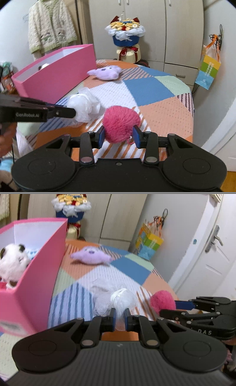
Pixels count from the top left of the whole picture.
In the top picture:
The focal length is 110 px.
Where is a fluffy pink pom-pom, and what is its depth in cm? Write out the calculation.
Position in the image: (120, 124)
Edge pixels: (102, 124), (139, 125)
Apparent size = √((139 − 102)² + (125 − 124)²) = 37 px
Real size ≈ 5.1 cm
Depth = focal length × real size ÷ apparent size = 110 × 5.1 ÷ 37 = 15.2 cm
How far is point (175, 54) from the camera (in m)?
0.83
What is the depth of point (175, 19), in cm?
62.3
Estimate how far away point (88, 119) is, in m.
0.21
